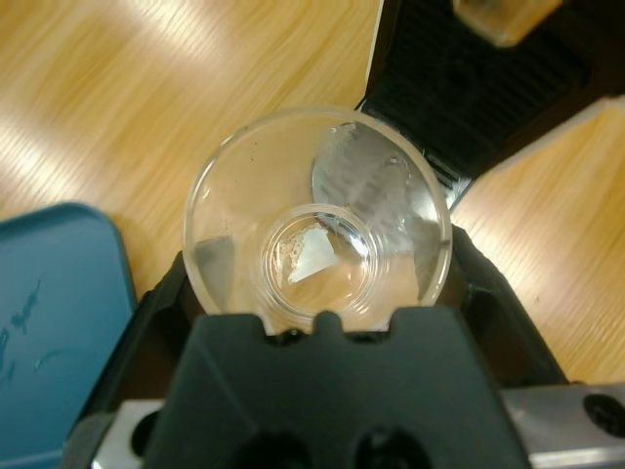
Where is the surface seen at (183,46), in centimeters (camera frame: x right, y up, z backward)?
(-10.0, 15.2, -21.1)

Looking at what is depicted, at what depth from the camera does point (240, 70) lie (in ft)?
0.69

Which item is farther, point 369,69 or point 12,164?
point 12,164

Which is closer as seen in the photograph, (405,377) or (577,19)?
(405,377)

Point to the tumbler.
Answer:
(318, 220)

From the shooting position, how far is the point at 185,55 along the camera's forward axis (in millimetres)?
211

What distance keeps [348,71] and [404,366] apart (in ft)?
0.72

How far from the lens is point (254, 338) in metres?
0.05

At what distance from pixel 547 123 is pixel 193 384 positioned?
0.15 meters

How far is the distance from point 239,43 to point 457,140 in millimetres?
170

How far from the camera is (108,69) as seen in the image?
21.1 centimetres

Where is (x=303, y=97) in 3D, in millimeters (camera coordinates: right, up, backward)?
(-11, 111, -207)

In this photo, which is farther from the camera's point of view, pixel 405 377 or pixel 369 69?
pixel 369 69

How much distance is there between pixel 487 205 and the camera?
0.653ft

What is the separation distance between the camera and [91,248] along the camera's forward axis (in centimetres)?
19.9

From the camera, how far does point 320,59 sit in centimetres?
20.9

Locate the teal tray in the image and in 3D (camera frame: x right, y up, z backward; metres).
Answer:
(53,313), at (-0.183, -0.041, -0.197)

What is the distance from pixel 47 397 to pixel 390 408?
25.8 centimetres

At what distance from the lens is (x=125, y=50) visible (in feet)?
0.69
